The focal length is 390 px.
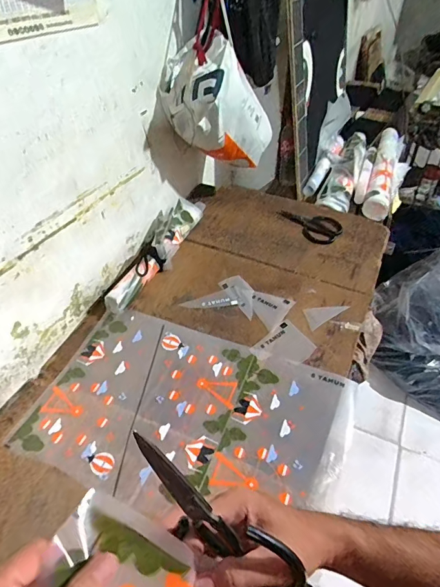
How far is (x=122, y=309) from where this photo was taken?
930 mm

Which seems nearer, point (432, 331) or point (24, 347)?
point (24, 347)

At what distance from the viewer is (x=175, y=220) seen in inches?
42.14

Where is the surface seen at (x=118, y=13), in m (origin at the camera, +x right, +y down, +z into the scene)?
(-0.195, -0.537, 0.754)

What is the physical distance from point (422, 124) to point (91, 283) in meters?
2.127

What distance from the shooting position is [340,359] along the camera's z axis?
0.840 meters

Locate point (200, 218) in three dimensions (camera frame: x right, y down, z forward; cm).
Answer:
(-5.7, -21.5, 113.3)

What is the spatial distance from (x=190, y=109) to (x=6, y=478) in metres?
0.843

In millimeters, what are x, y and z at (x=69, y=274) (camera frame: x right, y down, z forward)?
(-330, -42, 862)

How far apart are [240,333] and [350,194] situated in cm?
66.6

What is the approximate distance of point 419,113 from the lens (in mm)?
2230

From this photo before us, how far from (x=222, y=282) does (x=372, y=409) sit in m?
1.033

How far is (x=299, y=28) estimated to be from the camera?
1100 mm

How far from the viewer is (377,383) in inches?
66.72

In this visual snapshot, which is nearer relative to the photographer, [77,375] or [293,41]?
[77,375]

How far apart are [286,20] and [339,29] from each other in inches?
24.22

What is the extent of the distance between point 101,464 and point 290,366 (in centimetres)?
41.6

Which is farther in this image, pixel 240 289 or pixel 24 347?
pixel 240 289

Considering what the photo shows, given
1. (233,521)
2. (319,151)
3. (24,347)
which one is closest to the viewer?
(233,521)

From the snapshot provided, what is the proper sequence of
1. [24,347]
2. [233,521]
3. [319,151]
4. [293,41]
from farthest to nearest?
[319,151], [293,41], [24,347], [233,521]

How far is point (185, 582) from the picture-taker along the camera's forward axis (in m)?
0.286

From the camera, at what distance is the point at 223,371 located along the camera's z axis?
2.738 ft

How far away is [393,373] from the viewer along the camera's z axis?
165.7 cm
